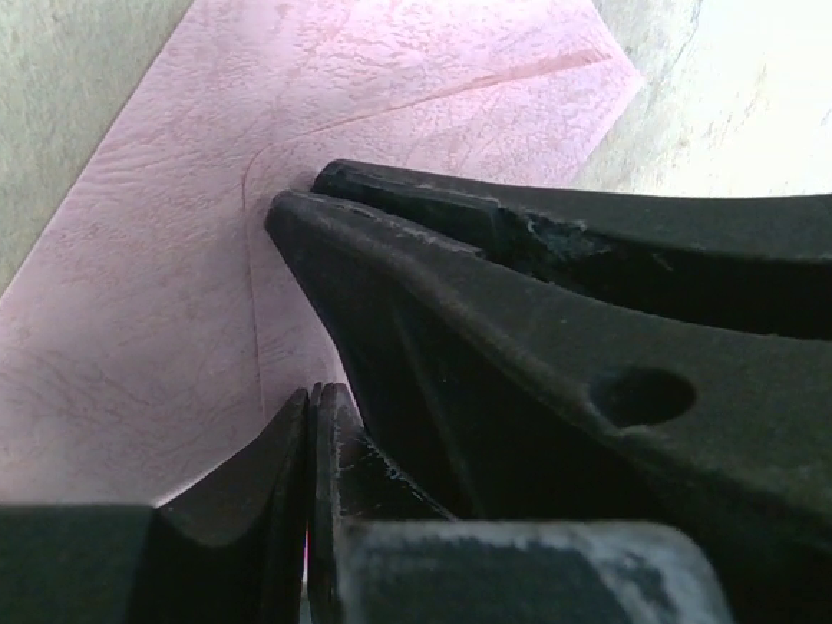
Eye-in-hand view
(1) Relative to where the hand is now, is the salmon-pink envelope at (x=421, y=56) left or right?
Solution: right
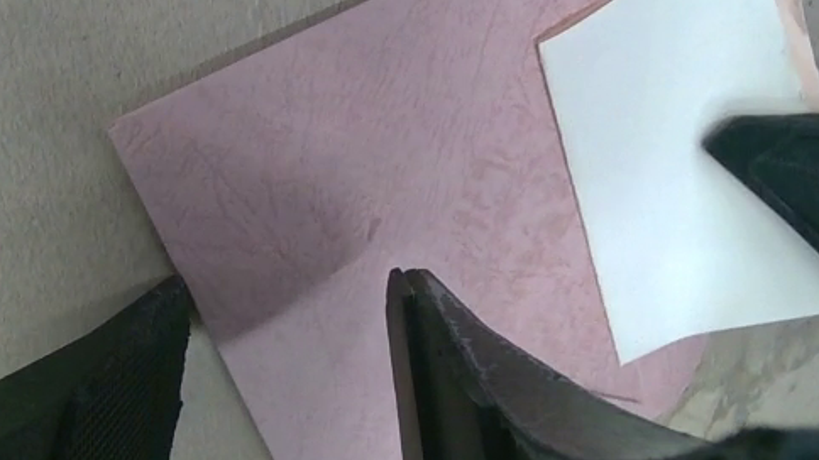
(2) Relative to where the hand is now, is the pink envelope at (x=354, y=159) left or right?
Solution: right
